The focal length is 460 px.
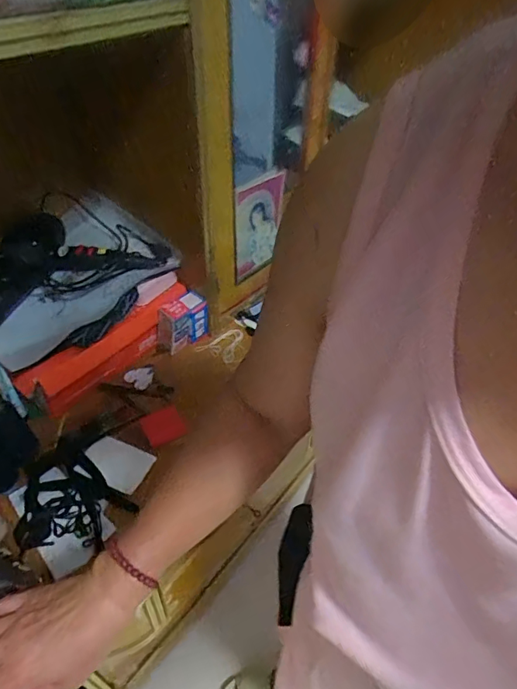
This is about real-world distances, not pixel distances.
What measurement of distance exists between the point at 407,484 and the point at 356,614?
0.13 meters

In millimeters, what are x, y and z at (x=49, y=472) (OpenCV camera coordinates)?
(-307, 188, 679)

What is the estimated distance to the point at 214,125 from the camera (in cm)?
64.5

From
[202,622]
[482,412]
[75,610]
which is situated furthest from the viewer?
[202,622]

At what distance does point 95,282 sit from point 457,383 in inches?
27.26

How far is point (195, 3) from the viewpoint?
0.50 m

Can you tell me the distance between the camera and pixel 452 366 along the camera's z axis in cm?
20.3

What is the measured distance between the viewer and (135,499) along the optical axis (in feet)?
2.19

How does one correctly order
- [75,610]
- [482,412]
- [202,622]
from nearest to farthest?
[482,412] < [75,610] < [202,622]

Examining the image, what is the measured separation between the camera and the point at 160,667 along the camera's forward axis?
108.7 cm

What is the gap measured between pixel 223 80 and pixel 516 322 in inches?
22.31

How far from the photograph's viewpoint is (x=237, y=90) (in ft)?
2.13

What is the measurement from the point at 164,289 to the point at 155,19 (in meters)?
0.42

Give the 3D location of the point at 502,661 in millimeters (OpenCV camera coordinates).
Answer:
(119, 155, 227)

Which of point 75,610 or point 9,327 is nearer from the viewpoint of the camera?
point 75,610

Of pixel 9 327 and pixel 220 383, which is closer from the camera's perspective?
pixel 9 327

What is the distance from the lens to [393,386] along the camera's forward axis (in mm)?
221

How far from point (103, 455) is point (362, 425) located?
22.25 inches

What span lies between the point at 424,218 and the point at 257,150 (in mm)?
621

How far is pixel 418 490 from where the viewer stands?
229 mm

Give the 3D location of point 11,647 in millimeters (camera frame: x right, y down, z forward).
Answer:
(-183, 225, 343)

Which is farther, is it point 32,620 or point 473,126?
point 32,620

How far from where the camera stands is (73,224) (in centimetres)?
86.3
